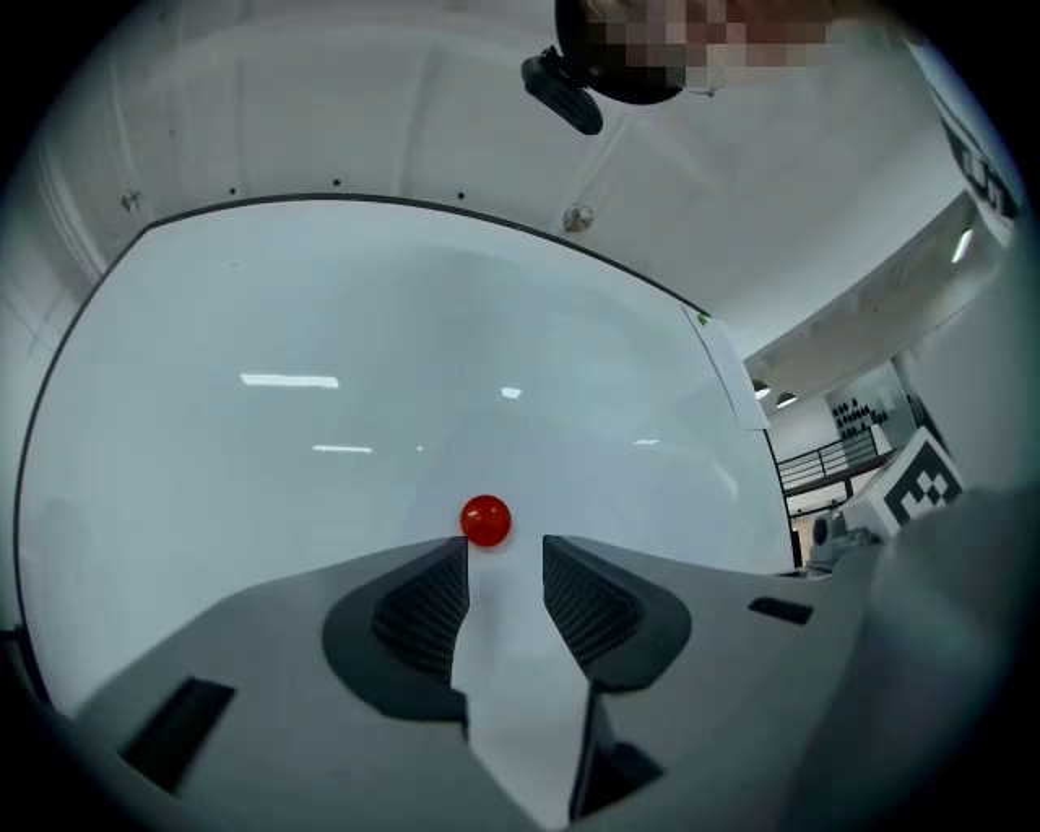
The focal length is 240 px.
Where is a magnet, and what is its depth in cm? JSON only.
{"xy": [485, 519], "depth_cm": 13.6}
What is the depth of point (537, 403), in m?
0.195
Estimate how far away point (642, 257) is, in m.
2.083
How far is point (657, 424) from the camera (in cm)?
24.9
